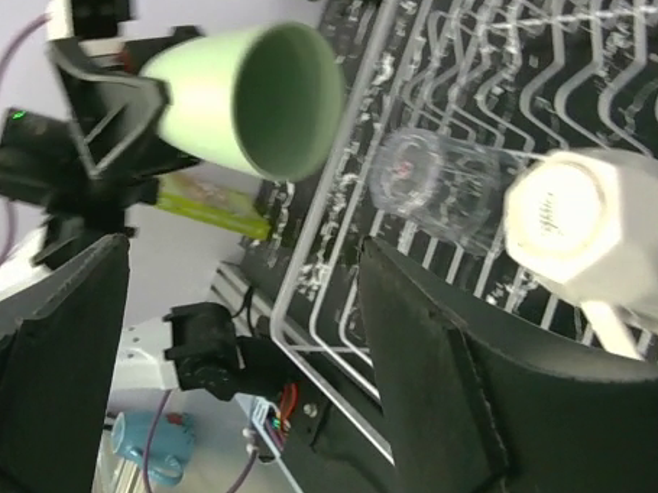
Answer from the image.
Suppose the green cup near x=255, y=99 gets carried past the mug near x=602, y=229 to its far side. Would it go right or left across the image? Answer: right
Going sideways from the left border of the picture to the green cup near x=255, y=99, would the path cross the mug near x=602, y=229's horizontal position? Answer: no
